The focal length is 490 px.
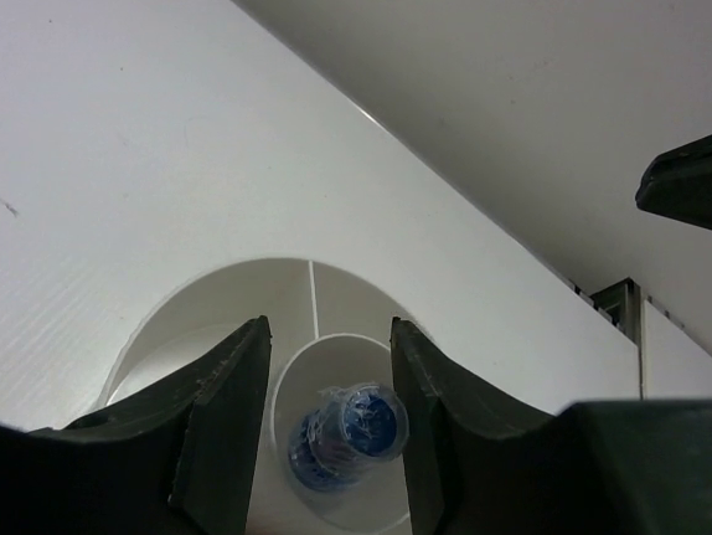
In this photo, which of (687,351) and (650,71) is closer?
(650,71)

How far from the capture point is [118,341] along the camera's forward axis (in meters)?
0.237

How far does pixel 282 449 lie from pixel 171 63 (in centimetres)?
30.5

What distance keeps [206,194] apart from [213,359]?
0.716ft

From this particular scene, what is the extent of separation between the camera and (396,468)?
0.519 feet

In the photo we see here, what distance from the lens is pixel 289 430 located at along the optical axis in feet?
0.480

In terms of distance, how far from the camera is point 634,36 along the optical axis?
0.394 metres

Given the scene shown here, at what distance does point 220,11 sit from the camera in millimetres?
401

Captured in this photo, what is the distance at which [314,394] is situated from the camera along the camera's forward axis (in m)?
0.160

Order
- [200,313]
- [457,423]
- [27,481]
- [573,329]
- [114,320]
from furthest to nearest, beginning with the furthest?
[573,329]
[114,320]
[200,313]
[457,423]
[27,481]

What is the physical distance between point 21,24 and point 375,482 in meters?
0.334

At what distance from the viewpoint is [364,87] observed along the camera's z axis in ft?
1.624

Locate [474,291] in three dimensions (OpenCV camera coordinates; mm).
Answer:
(99, 20, 406)

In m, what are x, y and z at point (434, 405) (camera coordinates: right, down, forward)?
(0.014, 0.024, 0.084)

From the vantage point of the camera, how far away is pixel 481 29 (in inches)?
16.83

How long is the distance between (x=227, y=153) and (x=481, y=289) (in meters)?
0.231

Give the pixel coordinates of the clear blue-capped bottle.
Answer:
[352, 432]

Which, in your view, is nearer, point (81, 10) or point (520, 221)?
point (81, 10)
